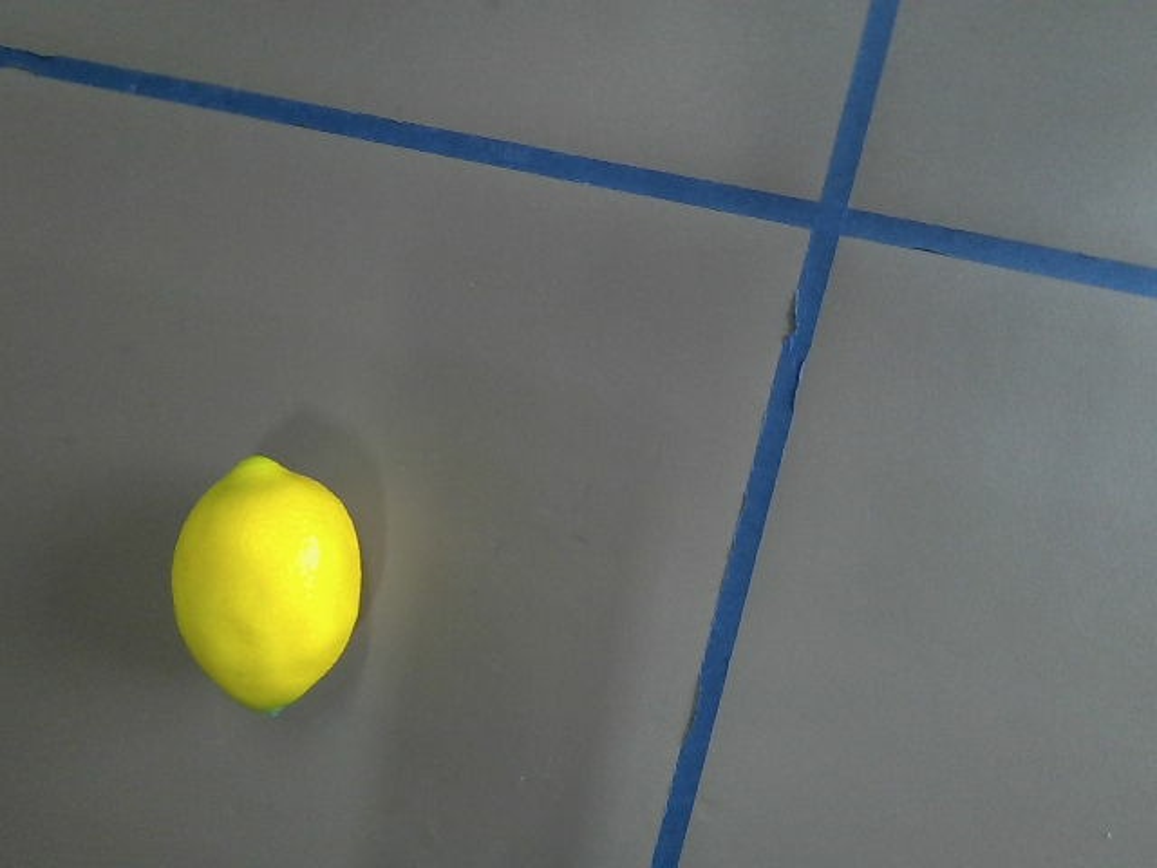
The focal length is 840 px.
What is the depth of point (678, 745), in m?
0.324
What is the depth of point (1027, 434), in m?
0.300
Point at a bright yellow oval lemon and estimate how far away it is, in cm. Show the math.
Pixel: (266, 559)
Opposite edges: (193, 506), (340, 653)
Apparent size = sqrt((340 - 193)**2 + (653 - 506)**2) = 208 px
Real size ~ 7.4 cm
Distance = focal length * real size / apparent size = 840 * 7.4 / 208 = 29.9 cm
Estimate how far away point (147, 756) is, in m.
0.359
